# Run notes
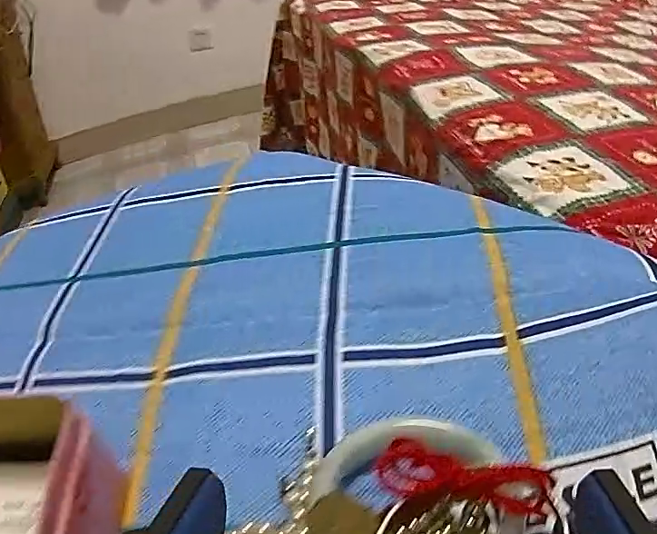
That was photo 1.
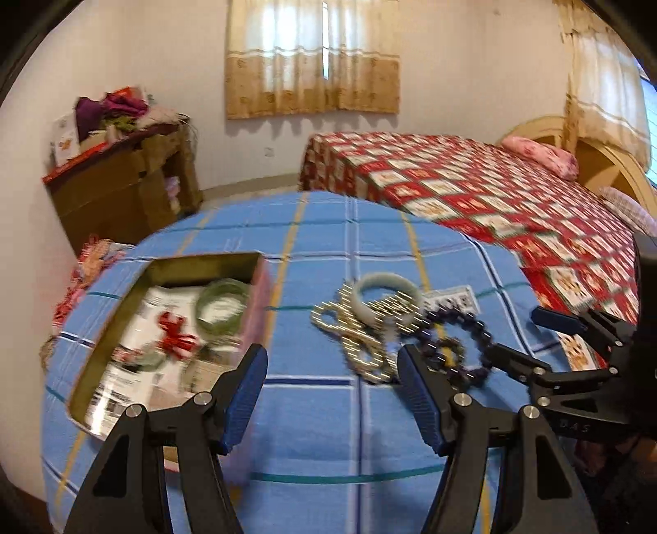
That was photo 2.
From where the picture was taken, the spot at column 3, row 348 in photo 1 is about 11 inches away.
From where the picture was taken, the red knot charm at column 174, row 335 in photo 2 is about 8 inches away.
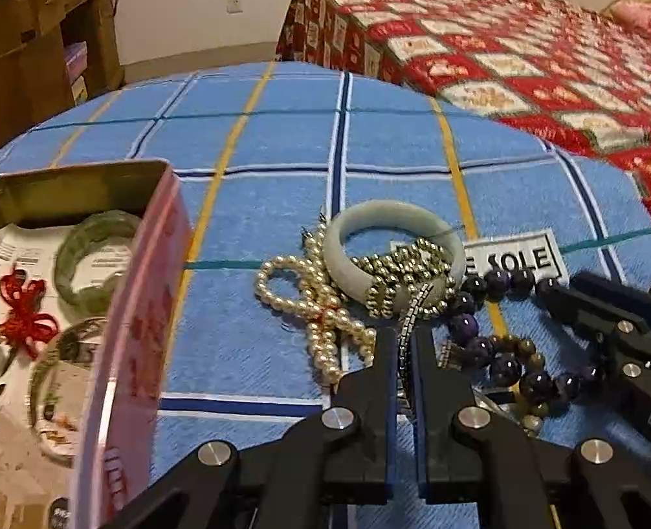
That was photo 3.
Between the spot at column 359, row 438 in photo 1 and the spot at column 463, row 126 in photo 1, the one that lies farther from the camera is the spot at column 463, row 126 in photo 1.
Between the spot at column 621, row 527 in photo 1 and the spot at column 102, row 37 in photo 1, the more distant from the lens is the spot at column 102, row 37 in photo 1.
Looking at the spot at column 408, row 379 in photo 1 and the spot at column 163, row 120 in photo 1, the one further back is the spot at column 163, row 120 in photo 1.
